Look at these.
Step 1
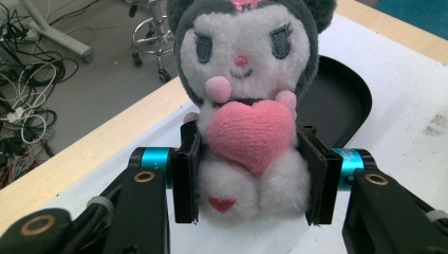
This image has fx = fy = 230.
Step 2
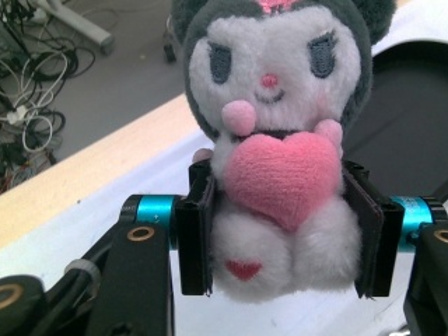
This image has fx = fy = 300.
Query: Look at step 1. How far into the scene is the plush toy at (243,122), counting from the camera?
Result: about 7 cm
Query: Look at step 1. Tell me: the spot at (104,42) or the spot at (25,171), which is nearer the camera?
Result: the spot at (25,171)
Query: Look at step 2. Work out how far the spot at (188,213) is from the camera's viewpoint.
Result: about 7 cm
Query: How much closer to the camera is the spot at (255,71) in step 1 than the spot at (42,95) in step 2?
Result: 121 cm
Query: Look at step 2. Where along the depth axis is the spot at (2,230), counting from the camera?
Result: about 32 cm
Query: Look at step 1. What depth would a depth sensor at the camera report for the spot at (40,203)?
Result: about 30 cm
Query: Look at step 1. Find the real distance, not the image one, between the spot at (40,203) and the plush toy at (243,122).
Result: about 35 cm
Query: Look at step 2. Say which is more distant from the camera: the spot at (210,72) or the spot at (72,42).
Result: the spot at (72,42)
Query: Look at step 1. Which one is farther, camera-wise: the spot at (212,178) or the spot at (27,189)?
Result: the spot at (27,189)
